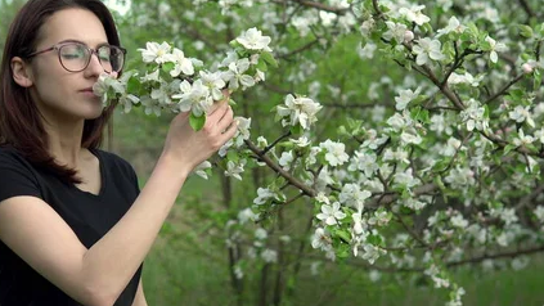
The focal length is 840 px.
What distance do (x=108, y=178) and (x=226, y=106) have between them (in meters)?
0.54

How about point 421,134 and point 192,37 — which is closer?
point 421,134

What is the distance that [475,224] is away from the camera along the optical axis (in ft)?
12.0

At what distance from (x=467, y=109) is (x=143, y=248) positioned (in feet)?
3.70

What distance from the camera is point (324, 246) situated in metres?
1.95

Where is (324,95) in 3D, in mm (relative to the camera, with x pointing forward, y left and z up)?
(4673, -291, 317)

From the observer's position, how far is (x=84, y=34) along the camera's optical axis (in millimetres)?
1867

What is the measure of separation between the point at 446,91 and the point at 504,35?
2037 millimetres

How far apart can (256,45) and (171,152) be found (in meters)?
0.26

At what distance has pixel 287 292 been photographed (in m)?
4.82

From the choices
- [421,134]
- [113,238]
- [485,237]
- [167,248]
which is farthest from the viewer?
[167,248]

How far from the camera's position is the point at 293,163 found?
204 cm

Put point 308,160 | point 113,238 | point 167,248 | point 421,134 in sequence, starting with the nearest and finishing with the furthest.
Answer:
point 113,238 → point 308,160 → point 421,134 → point 167,248

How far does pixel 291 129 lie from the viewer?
187 centimetres

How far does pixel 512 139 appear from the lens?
8.28ft

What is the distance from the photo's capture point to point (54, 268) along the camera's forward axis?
157 centimetres

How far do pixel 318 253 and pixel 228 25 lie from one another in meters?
1.37

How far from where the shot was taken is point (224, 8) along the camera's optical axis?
3269 millimetres

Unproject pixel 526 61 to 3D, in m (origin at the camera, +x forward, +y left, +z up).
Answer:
(2.46, -0.73, 0.26)

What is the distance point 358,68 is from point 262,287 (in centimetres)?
138

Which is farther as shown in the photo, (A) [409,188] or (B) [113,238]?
(A) [409,188]

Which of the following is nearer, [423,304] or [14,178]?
[14,178]

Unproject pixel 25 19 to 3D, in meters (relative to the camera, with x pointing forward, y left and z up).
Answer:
(1.88, 0.56, 0.30)
